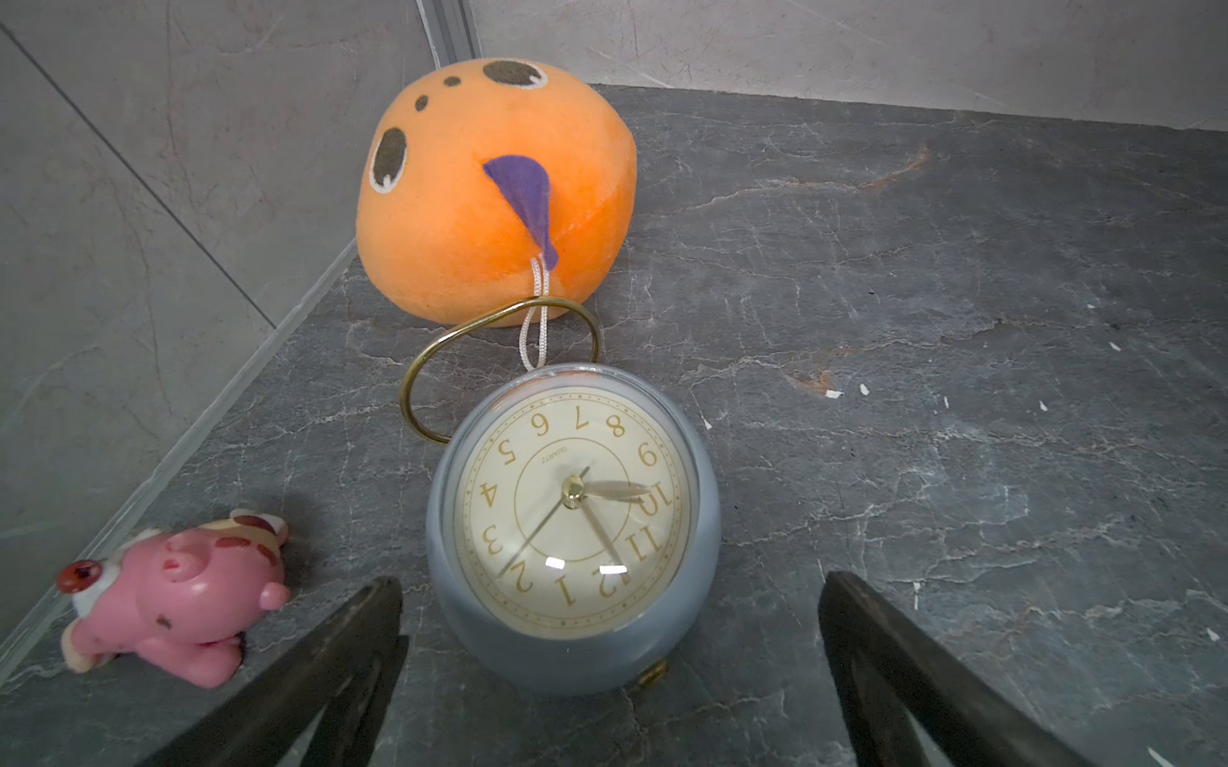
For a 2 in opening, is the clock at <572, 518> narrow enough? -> no
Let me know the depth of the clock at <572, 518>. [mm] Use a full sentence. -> In camera coordinates, the clock at <572, 518> has a depth of 117 mm.
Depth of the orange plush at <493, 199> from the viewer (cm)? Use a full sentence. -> Relative to the camera, the orange plush at <493, 199> sits at a depth of 14.4 cm.
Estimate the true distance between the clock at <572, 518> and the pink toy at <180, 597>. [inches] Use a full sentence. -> The distance of the clock at <572, 518> from the pink toy at <180, 597> is about 4.5 in.
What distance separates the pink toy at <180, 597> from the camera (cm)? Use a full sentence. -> The pink toy at <180, 597> lies at roughly 12.2 cm from the camera.
